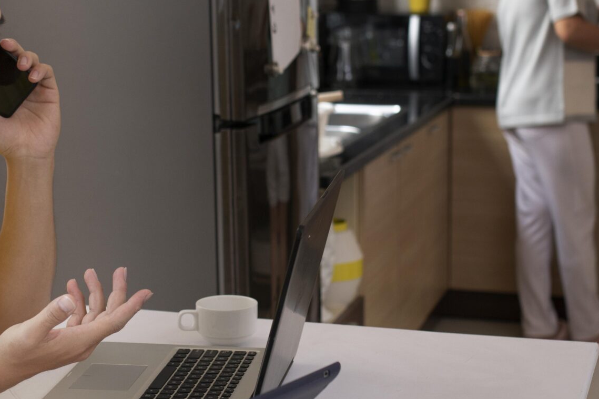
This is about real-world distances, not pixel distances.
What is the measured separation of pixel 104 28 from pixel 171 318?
32.5 inches

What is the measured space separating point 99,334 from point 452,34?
10.9ft

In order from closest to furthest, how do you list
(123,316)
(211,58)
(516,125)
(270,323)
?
1. (123,316)
2. (270,323)
3. (211,58)
4. (516,125)

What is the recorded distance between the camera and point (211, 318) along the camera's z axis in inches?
62.0

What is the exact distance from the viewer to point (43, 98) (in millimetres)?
1650

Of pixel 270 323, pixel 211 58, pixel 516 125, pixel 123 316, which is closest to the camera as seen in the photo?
pixel 123 316

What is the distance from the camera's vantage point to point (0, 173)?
2486 millimetres

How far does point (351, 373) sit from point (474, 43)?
11.2ft

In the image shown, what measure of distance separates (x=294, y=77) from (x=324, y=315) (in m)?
0.63

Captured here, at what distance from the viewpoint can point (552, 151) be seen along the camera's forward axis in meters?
3.91

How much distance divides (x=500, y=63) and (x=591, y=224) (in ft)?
2.34

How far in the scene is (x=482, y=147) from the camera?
14.1 ft

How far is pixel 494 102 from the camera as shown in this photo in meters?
4.21

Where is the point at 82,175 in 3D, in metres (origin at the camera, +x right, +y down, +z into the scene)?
(-0.44, -0.05, 2.43)

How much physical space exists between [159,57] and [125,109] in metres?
0.13

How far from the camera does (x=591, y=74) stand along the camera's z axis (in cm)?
386

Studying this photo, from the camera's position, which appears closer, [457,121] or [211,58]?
[211,58]

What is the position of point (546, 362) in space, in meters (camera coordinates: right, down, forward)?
(0.31, 0.20, 1.53)

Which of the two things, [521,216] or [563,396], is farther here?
[521,216]

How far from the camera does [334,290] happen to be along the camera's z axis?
118 inches

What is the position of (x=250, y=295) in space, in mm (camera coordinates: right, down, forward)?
(-104, 203, 2547)

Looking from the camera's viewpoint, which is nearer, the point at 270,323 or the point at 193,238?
the point at 270,323

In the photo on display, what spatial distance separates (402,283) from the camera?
3.78 meters
